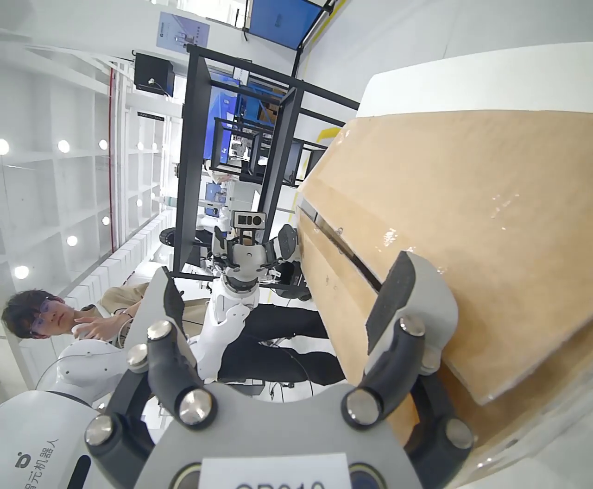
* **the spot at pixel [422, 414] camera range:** 72 millimeters
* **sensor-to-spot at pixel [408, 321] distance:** 73 millimeters
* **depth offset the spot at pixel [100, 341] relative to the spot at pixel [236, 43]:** -2527 millimeters
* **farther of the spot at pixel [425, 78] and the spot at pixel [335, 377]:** the spot at pixel [335, 377]
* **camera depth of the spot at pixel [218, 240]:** 327 millimeters
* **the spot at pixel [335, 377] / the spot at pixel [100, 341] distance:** 850 millimeters
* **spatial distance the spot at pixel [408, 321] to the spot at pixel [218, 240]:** 294 millimeters
